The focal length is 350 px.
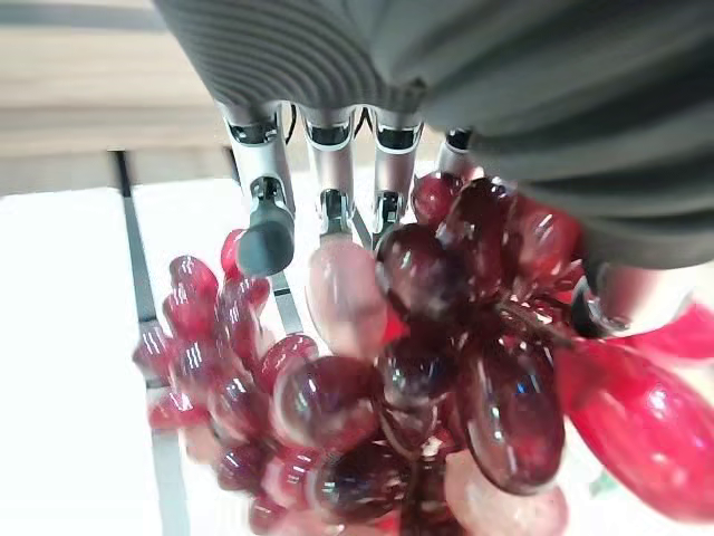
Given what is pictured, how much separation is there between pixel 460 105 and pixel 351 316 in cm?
5.6

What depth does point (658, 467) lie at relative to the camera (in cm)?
8.5

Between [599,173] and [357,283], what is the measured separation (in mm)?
61

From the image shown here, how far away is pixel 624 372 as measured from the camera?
93 millimetres

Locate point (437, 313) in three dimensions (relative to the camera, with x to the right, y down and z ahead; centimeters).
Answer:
(1.9, 0.6, 8.9)

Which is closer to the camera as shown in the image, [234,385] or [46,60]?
[234,385]

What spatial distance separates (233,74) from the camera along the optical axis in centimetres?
7.3

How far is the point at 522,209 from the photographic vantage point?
8.8 centimetres

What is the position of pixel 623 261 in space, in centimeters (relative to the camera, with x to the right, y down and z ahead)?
(5.2, -0.6, 7.0)

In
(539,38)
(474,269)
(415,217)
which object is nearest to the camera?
(539,38)

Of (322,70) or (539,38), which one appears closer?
(539,38)

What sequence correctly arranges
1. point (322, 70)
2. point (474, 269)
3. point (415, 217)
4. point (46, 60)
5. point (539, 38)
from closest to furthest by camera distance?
point (539, 38) < point (322, 70) < point (474, 269) < point (415, 217) < point (46, 60)

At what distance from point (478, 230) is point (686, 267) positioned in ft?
0.137

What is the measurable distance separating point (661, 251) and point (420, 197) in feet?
0.231

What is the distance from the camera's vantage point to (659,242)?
0.191 ft

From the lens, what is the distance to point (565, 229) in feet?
0.272

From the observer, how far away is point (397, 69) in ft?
0.202

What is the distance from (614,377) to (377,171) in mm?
100

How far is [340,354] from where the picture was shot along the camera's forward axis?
97 mm

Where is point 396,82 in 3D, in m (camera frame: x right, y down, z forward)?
(0.006, -0.039, 0.066)

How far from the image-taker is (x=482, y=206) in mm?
93

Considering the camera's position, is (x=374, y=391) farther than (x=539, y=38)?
Yes
